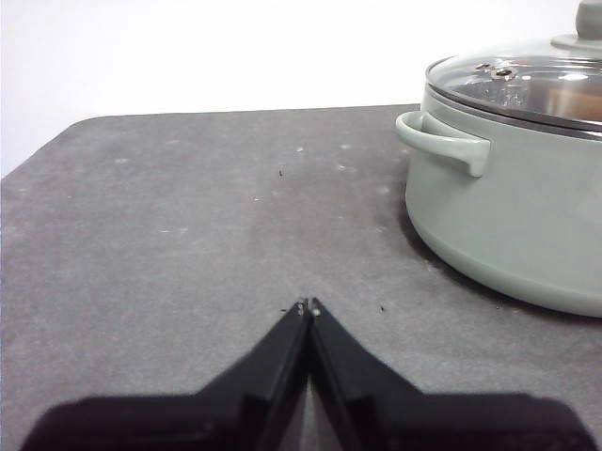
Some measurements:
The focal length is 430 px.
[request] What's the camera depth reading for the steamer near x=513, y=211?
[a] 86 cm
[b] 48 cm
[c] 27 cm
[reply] [c] 27 cm
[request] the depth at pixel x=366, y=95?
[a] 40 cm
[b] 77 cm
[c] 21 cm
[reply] [b] 77 cm
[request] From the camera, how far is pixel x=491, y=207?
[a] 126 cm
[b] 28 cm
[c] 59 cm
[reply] [b] 28 cm
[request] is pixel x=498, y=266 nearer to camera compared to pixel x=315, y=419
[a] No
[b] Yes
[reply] [a] No
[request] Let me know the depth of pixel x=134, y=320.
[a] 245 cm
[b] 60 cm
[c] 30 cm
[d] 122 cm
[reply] [c] 30 cm
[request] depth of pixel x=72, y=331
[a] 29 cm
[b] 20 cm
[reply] [a] 29 cm
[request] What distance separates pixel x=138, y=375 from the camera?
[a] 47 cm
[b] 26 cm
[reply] [b] 26 cm
